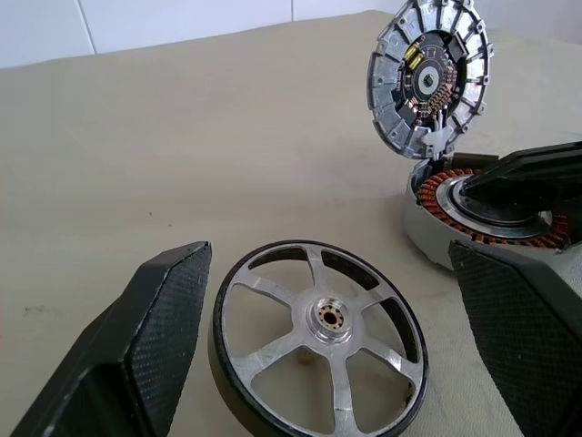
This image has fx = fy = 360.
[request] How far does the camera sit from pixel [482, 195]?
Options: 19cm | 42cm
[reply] 19cm
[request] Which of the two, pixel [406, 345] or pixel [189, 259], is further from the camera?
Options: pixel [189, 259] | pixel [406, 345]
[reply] pixel [406, 345]
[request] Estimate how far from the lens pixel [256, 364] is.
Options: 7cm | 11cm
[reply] 11cm
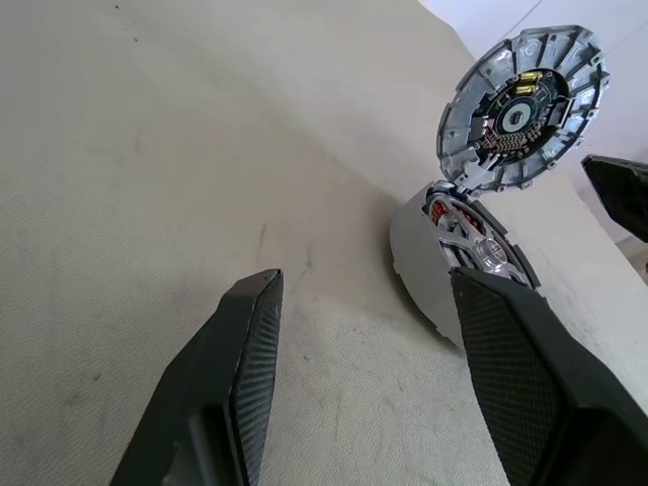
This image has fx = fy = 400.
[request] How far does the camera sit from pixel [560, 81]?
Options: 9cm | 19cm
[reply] 19cm
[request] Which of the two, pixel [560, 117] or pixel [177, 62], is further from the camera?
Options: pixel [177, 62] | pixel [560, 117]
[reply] pixel [560, 117]
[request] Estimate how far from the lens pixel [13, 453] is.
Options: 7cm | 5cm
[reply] 7cm
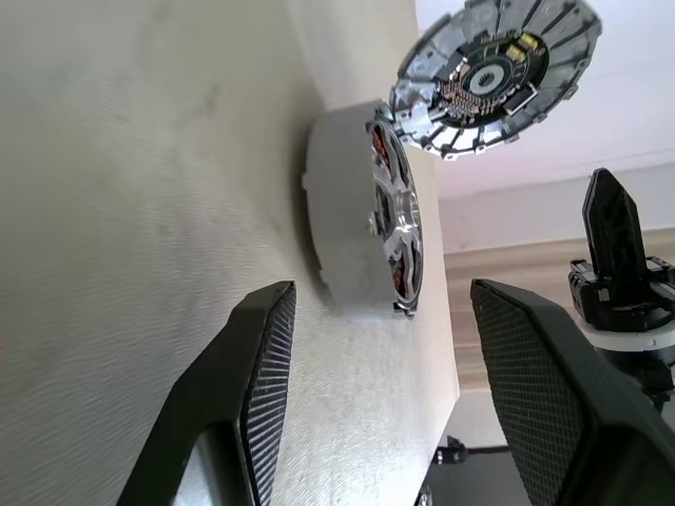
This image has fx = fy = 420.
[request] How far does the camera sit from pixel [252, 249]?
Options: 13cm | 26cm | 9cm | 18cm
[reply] 13cm
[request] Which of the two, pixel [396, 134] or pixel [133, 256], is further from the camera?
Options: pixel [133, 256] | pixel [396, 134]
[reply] pixel [396, 134]
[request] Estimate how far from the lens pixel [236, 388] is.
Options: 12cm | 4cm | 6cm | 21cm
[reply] 6cm
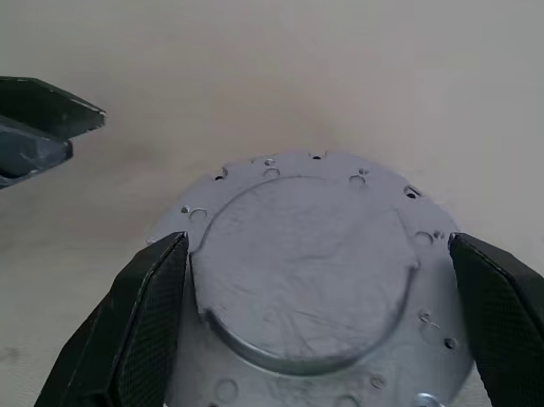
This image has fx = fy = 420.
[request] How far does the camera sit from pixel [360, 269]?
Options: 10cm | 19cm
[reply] 10cm
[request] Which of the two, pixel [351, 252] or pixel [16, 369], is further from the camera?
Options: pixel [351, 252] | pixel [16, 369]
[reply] pixel [16, 369]
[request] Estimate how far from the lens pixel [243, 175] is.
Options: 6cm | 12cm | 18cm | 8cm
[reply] 12cm
